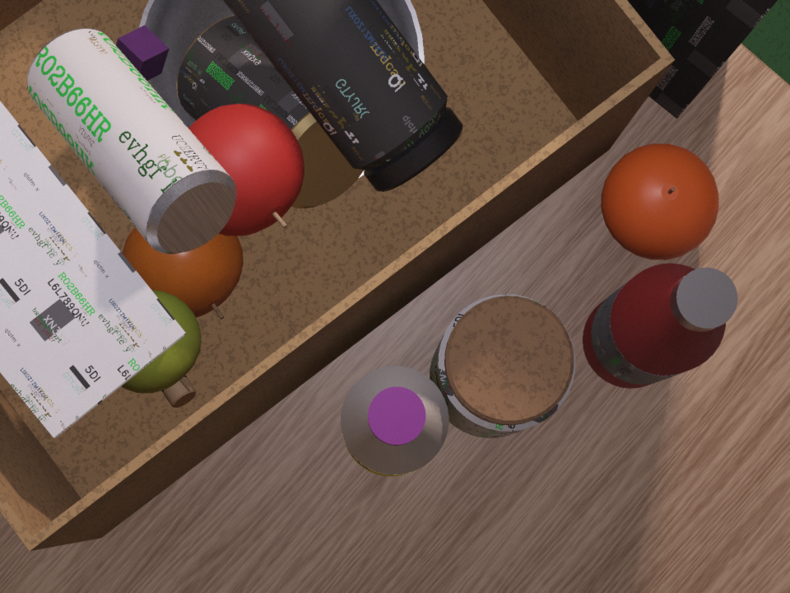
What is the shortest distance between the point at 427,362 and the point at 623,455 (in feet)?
0.442

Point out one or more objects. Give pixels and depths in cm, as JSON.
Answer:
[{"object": "can", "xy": [132, 141], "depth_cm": 82.1}]

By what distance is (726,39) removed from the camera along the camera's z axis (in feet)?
2.889

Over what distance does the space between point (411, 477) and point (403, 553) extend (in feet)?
0.155

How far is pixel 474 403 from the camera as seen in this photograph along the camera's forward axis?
2.886 feet

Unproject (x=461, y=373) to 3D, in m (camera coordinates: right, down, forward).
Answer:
(0.036, 0.041, 0.881)

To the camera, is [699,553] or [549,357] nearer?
[549,357]

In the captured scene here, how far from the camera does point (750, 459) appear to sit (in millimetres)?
1023

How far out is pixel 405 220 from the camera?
1.034m

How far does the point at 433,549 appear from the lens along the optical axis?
3.323ft

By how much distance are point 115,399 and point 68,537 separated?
0.165 meters

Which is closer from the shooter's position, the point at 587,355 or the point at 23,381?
the point at 23,381

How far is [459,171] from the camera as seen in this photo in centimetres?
103.8

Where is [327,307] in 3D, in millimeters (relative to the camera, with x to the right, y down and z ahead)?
(-42, 7, 1026)

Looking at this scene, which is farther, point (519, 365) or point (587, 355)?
point (587, 355)

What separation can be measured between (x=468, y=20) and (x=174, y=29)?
18.7 cm

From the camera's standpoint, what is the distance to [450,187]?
3.401ft

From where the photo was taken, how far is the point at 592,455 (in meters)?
1.022
